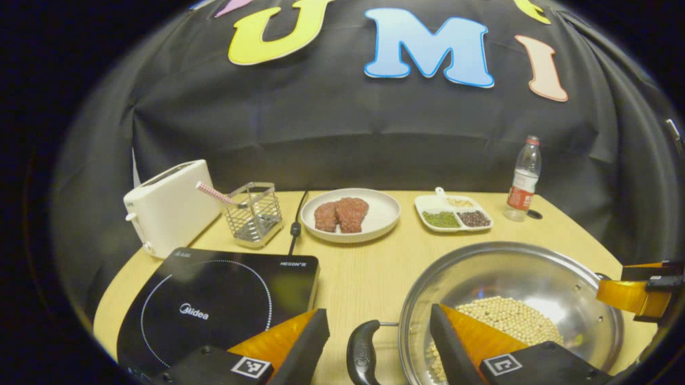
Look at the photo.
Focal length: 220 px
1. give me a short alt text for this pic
robot gripper over a table of cooking gear and food
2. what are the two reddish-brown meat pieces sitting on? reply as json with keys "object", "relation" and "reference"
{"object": "meat pieces", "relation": "on", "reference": "white plate"}
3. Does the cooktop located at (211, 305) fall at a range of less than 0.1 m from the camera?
no
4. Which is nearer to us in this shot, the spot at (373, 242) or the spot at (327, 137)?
the spot at (373, 242)
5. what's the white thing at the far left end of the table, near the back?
it's a white toaster.
